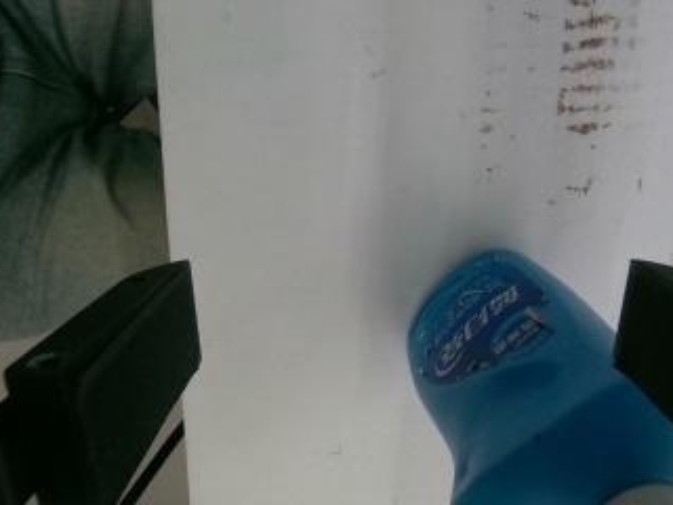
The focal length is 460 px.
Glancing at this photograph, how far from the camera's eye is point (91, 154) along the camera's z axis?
0.403 m

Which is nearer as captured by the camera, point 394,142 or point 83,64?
point 394,142

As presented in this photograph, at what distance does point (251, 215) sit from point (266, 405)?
123 millimetres

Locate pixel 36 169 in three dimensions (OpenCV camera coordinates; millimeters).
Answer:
(-243, -68, 384)

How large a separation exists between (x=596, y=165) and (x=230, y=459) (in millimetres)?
294

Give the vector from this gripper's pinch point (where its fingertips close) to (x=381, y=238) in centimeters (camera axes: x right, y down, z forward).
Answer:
(1.2, -1.4, 15.9)

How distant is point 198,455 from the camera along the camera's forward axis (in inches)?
12.16

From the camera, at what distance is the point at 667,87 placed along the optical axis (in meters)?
0.241

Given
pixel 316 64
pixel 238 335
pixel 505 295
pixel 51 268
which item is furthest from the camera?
pixel 51 268

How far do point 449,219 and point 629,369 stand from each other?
0.179 m

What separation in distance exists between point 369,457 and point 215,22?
280 millimetres

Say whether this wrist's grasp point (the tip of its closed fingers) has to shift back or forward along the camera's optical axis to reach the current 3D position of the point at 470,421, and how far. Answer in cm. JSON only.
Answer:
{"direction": "forward", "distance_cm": 5.0}

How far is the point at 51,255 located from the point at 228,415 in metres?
0.203

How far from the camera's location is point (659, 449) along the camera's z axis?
100mm

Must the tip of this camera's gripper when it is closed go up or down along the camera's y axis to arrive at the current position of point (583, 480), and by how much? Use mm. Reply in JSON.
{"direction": "down", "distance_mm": 55}

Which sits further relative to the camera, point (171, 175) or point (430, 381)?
point (171, 175)

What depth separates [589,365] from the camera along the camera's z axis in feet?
0.449

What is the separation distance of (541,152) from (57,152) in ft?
1.243

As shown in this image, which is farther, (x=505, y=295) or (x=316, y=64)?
(x=316, y=64)

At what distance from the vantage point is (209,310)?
0.943 ft

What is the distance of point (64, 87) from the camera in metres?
0.397

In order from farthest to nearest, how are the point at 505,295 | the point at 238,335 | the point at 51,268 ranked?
the point at 51,268
the point at 238,335
the point at 505,295

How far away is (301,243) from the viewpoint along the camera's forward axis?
0.901 feet

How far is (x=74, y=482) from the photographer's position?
0.063 meters

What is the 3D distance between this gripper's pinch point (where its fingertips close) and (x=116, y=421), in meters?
0.067

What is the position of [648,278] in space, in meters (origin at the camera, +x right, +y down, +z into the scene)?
(0.061, 0.005, 0.085)

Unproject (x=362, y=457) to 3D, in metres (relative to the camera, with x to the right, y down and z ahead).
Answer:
(0.018, 0.136, 0.303)
